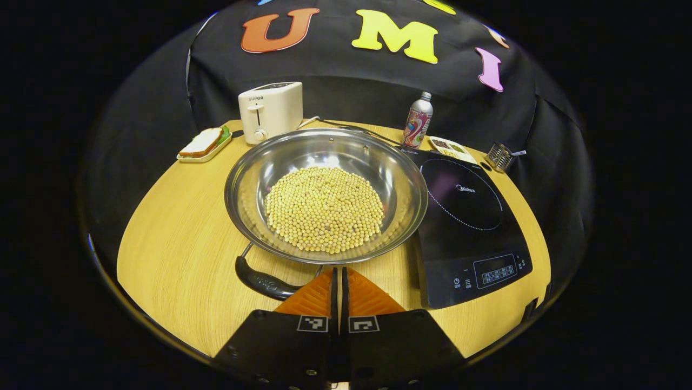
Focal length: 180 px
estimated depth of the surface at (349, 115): 609 mm
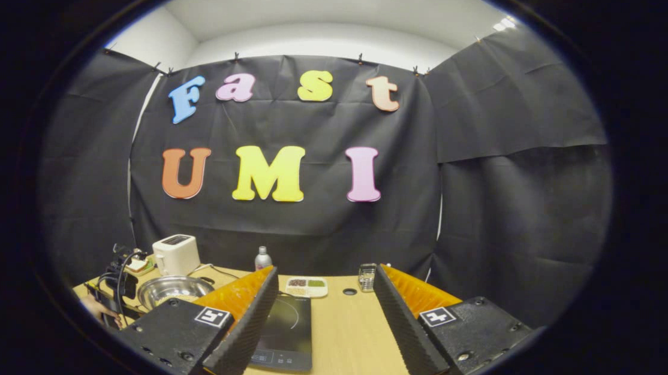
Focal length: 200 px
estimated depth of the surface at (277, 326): 351 mm
